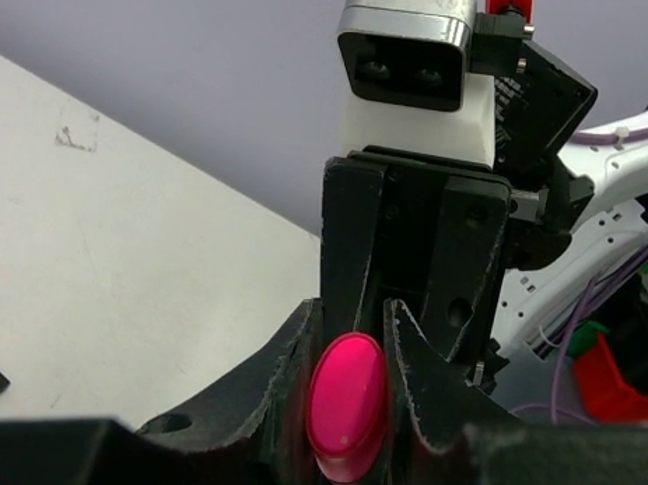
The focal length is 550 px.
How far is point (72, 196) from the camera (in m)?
0.585
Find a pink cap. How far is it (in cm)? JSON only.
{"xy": [349, 385], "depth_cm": 11.1}
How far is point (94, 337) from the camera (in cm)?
47.3
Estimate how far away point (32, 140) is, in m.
0.614
